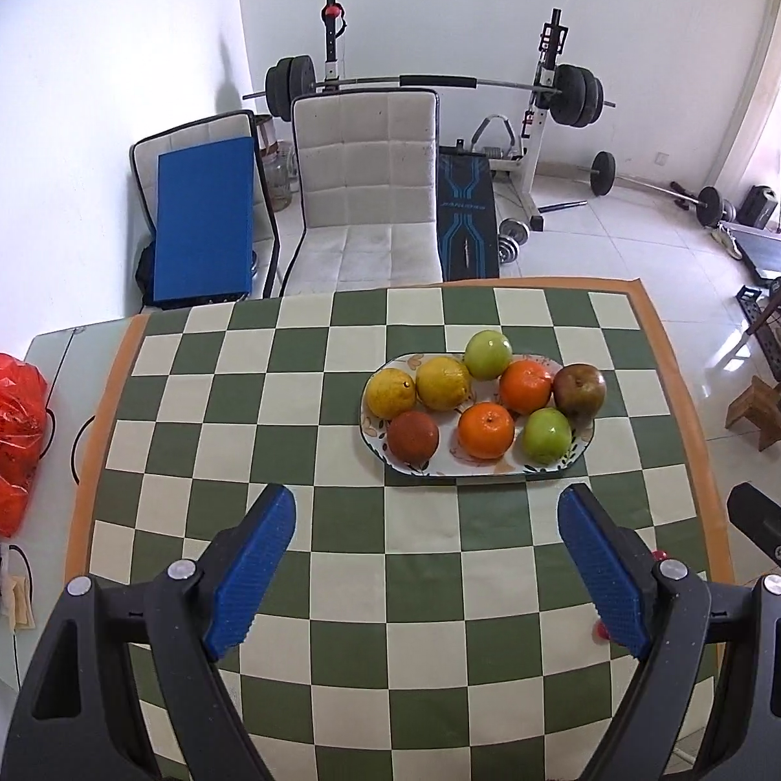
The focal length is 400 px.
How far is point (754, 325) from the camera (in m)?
1.53
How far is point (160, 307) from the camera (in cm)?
92.9
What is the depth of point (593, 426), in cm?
44.3
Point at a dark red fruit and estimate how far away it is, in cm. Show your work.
Position in the image: (413, 437)
Endpoints: (411, 409), (411, 467)
Apparent span = 467 - 409 = 58 px
True span ≈ 6.0 cm
Distance from the camera = focal length × true span / apparent span = 400 × 6.0 / 58 = 41.4 cm
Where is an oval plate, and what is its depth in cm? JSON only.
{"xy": [461, 468], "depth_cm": 42.7}
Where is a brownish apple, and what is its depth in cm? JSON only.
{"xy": [580, 388], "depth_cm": 41.0}
